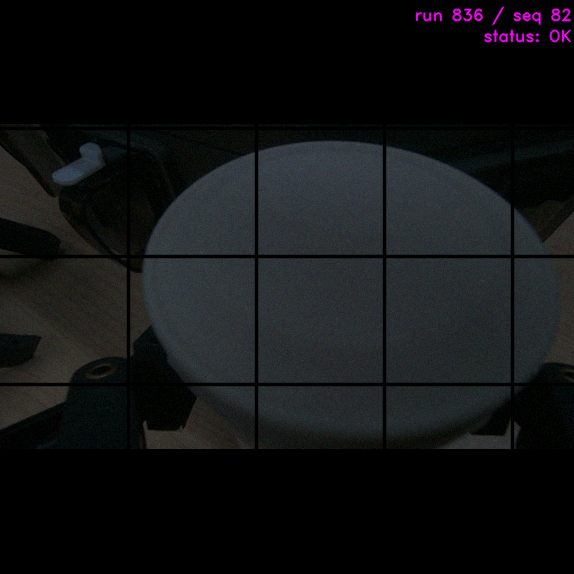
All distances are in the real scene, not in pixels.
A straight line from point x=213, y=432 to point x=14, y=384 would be nine centimetres long.
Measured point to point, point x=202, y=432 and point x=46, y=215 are twenty-two centimetres apart.
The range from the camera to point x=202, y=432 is eleven centimetres.
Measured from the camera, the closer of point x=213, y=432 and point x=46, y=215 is point x=213, y=432.
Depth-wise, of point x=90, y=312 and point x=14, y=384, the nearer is point x=14, y=384.
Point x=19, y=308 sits fifteen centimetres from the camera.
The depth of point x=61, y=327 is fourteen centimetres.
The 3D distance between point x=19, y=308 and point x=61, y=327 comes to three centimetres.
